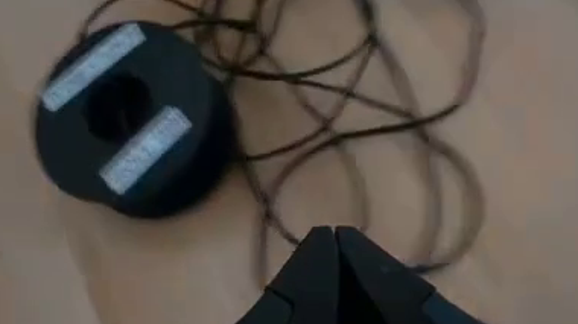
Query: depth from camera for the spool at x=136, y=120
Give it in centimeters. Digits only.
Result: 17.1
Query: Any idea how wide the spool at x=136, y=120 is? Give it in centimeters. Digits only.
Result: 6.5
